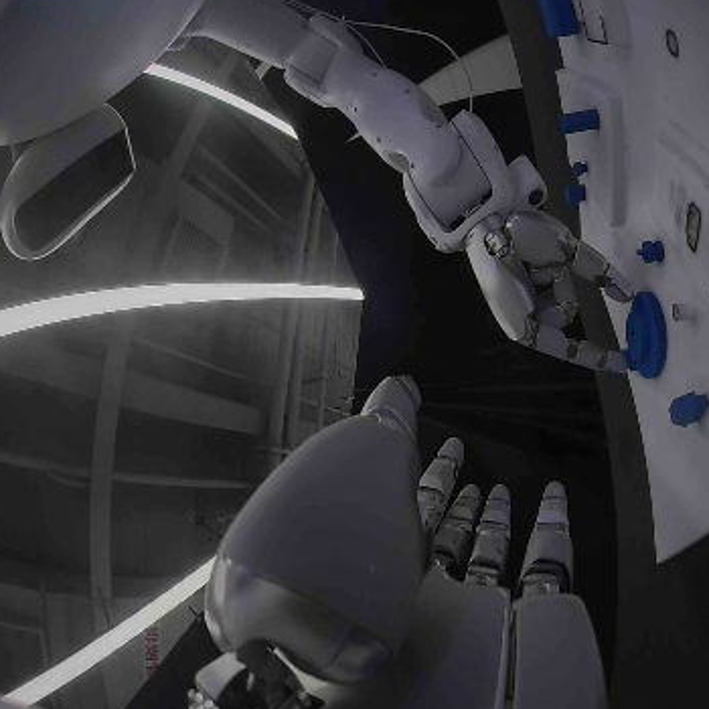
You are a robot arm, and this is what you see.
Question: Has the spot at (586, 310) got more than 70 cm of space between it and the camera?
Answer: No.

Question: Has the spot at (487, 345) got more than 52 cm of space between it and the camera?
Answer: Yes.

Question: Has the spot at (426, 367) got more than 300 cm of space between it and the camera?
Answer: No.

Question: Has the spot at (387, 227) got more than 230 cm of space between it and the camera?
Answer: No.

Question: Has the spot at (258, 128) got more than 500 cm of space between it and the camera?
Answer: No.

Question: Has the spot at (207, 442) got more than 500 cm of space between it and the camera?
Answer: No.

